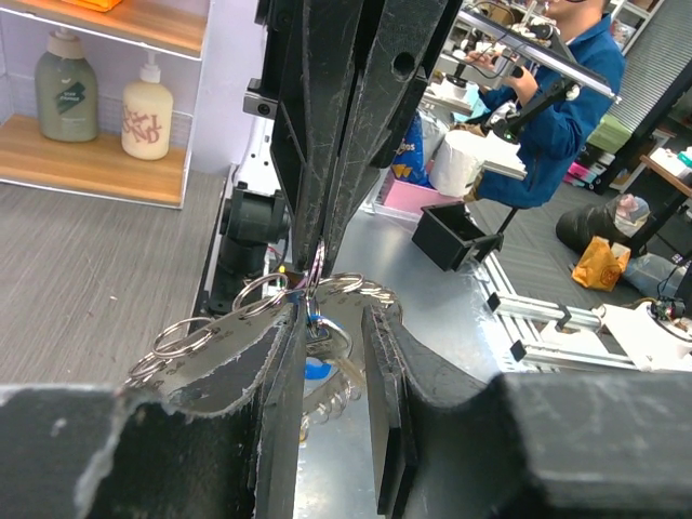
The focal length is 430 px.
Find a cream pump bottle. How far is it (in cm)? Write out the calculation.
Location: (147, 100)
Endpoints: (124, 104), (172, 106)
Size in pixels = √((172 − 124)² + (106 − 104)²) = 48 px
True size ≈ 7.6 cm
Distance = focal length × true size / size in pixels = 430 × 7.6 / 48 = 68.1 cm
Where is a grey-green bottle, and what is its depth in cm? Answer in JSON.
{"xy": [66, 78], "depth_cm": 65.2}
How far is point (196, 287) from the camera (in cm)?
58.8
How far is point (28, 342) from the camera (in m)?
0.449
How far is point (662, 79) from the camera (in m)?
3.901
